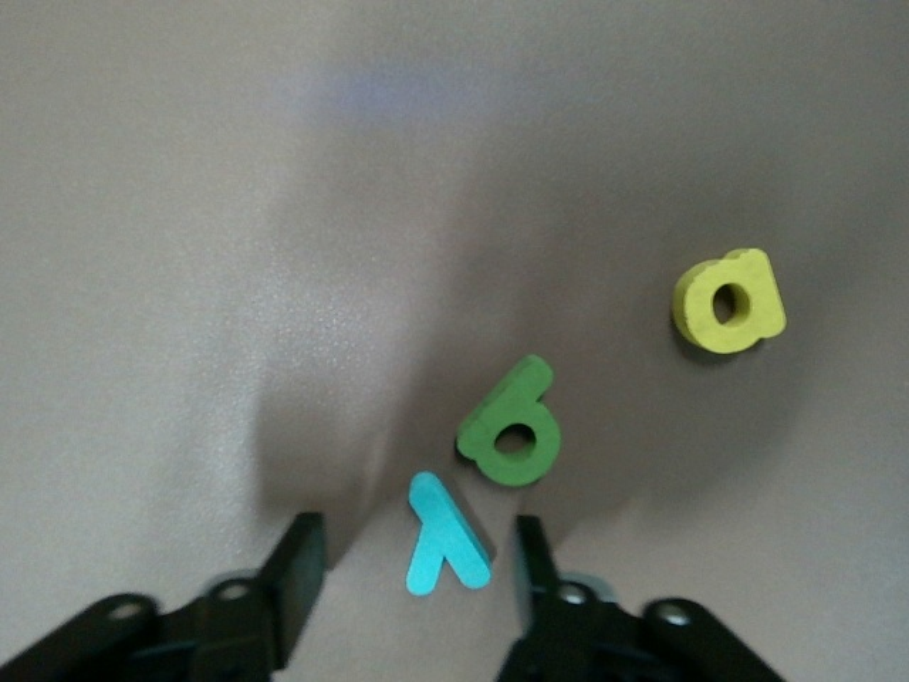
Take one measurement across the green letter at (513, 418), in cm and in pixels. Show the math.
Actual size ≈ 2.5 cm
Endpoints: (488, 395), (556, 458)
Size in pixels = √((556 - 488)² + (458 - 395)²) = 93 px
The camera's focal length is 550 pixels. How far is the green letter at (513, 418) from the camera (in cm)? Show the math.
Depth = focal length · actual size / size in pixels = 550 · 2.5 / 93 = 14.8 cm
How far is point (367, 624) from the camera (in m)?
0.163
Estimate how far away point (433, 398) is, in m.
0.152
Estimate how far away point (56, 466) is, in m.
0.153
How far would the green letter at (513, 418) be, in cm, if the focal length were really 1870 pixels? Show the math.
Depth = focal length · actual size / size in pixels = 1870 · 2.5 / 93 = 50.3 cm
